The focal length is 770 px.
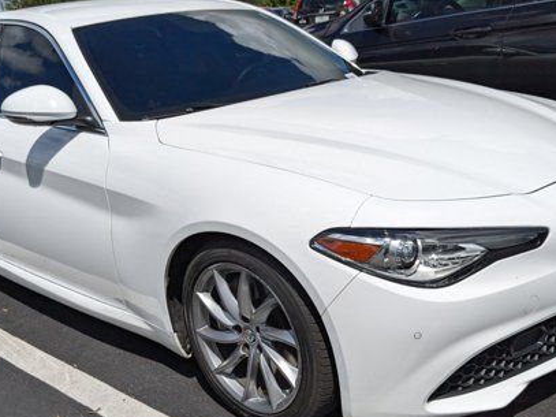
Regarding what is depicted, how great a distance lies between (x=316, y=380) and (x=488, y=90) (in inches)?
76.2

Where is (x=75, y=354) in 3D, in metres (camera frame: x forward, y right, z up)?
(3.66, -0.97, -0.70)

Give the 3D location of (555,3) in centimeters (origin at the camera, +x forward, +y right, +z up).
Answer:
(483, 172, 127)

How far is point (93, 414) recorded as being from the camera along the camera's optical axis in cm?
311

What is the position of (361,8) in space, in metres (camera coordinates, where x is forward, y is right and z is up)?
(5.90, 0.63, 1.52)

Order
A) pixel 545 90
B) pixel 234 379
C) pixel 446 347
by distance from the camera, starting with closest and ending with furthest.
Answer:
pixel 446 347 < pixel 234 379 < pixel 545 90

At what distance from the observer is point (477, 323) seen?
234 cm

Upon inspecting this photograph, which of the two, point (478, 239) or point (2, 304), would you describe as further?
point (2, 304)

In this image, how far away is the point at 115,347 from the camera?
12.1ft

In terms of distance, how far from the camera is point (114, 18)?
12.2 ft

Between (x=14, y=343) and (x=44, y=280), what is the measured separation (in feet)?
1.47

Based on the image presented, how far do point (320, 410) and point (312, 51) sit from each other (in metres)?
2.17

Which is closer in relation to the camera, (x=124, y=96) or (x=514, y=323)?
(x=514, y=323)

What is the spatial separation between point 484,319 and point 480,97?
1513 mm

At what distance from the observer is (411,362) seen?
2362 mm

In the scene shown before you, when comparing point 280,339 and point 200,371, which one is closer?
point 280,339

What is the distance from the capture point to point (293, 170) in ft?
8.53

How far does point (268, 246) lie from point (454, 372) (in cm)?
70

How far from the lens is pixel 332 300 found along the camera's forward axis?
7.82 feet

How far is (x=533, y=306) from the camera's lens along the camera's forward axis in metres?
2.41

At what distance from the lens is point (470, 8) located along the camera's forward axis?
5.25 m

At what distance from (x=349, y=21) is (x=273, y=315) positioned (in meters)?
3.83

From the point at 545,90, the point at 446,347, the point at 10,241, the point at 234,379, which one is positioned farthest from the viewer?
the point at 545,90
